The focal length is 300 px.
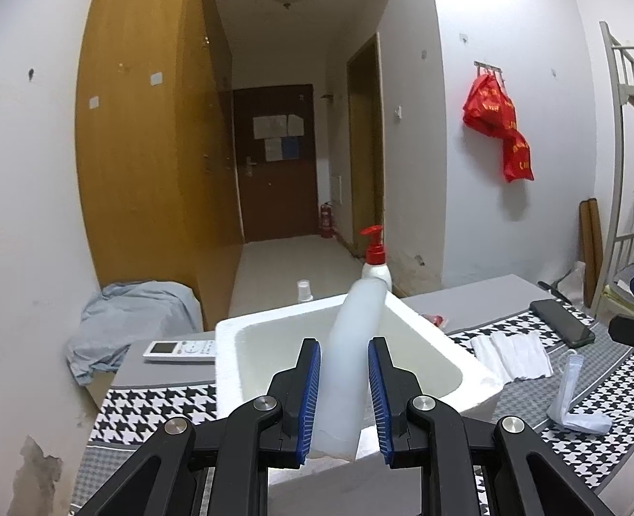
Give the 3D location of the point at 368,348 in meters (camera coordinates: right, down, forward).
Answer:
(0.022, 0.039, 0.124)

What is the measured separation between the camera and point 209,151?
6.395 feet

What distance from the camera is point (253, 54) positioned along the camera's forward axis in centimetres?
314.2

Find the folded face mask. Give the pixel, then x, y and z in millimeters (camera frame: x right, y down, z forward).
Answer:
[561,412], at (280, 179, 219)

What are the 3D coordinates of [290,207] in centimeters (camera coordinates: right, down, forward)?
(-35.8, -66.8, 388.7)

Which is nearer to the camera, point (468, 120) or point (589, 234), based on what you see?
point (468, 120)

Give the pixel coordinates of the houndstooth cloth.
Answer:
[596,412]

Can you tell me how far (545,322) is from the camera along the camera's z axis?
0.441 metres

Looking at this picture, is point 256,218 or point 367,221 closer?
point 367,221

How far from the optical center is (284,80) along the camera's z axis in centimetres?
333.7

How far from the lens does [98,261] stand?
1246 mm

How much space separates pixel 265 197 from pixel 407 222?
239.3 centimetres

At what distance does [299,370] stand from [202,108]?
2.056 m

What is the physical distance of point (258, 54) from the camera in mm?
3155

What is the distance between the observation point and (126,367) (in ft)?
1.411

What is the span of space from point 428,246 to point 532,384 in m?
1.346

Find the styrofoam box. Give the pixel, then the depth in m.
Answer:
(437, 335), 0.212 m

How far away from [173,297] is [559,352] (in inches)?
53.92

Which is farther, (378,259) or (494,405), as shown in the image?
(378,259)

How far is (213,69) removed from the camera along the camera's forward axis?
77.54 inches
